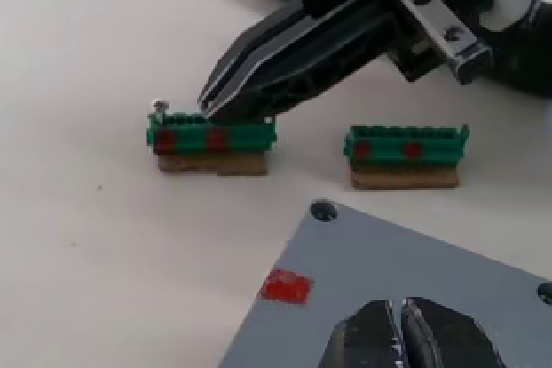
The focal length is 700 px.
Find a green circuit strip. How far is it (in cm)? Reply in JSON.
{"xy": [371, 144], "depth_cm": 24.8}
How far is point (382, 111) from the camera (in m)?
0.28
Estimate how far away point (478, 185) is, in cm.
26.7
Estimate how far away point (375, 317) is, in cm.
8.8
